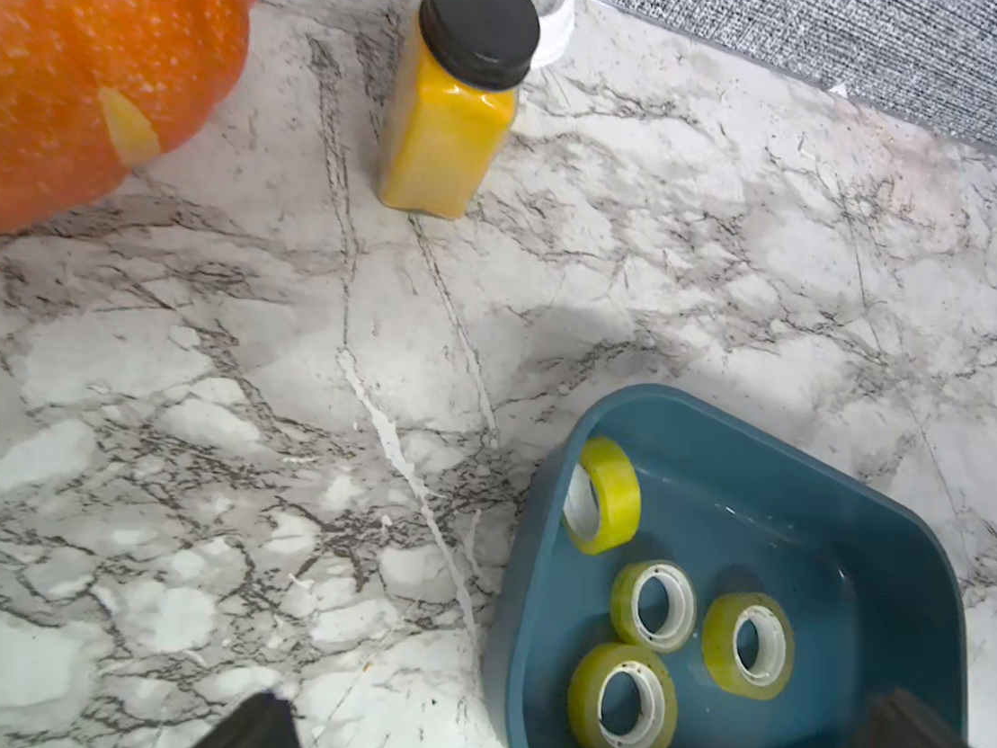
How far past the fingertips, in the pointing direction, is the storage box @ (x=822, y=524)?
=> 20.6 cm
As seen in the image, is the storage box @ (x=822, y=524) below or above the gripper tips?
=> above
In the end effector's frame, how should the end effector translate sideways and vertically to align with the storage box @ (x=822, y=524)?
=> right: 14.3 cm, then down: 13.3 cm
